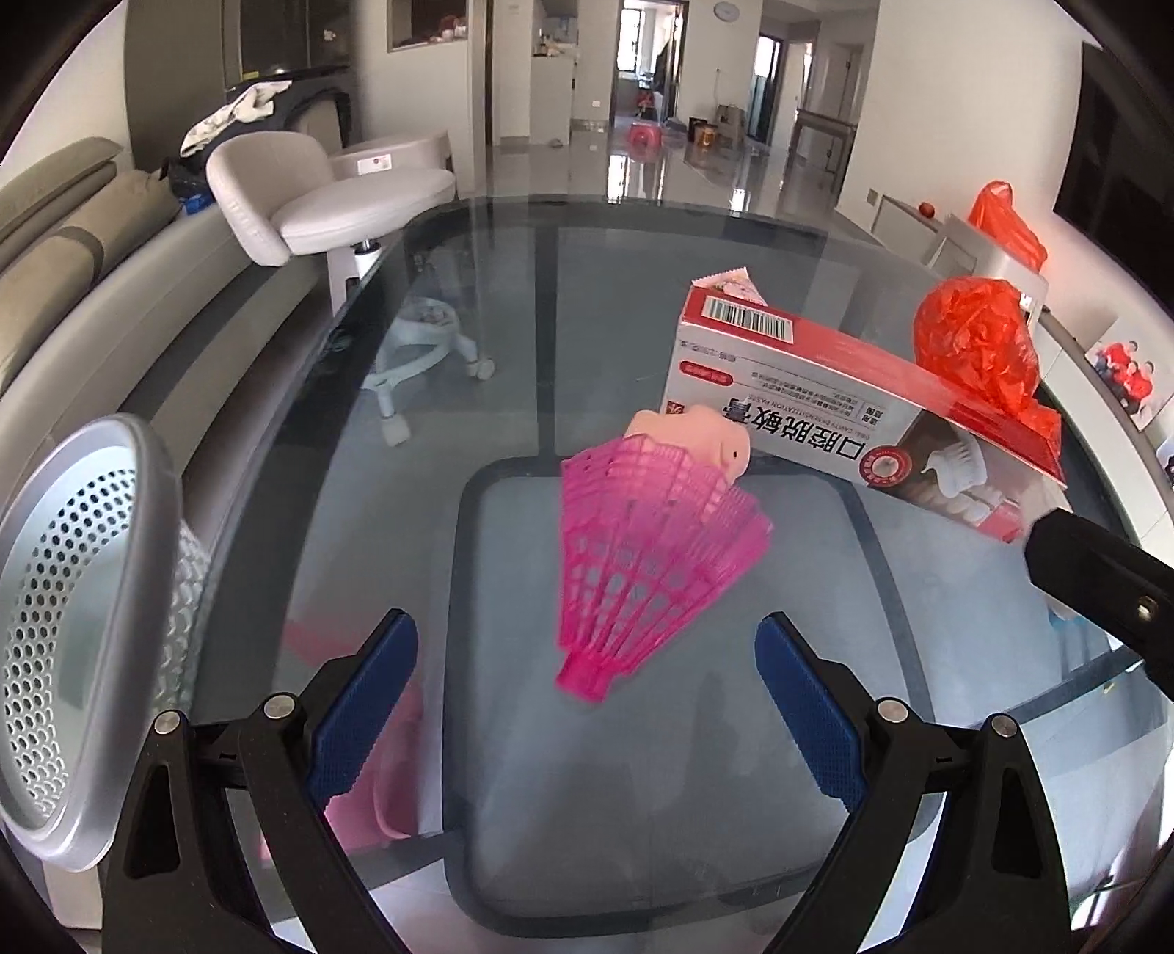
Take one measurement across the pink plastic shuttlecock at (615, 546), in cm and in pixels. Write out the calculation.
Real span: about 5.4 cm
Opposite edges: (561, 484), (685, 626)
Span in pixels = sqrt((685 - 561)^2 + (626 - 484)^2) = 189 px
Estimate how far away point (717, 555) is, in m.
0.117
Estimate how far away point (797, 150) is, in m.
3.553
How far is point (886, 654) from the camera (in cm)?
13.6
